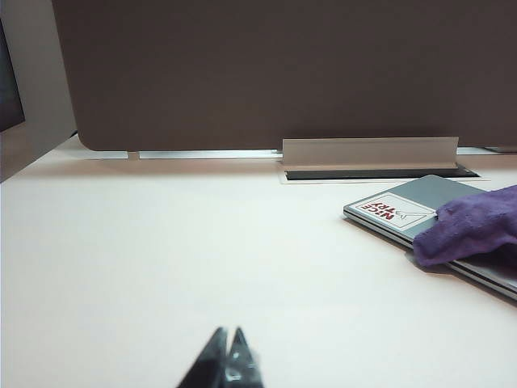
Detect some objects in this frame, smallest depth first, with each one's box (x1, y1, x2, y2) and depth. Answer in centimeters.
purple cloth: [413, 185, 517, 266], 40.3 cm
gray laptop: [343, 175, 517, 300], 52.5 cm
brown desk divider panel: [53, 0, 517, 150], 71.3 cm

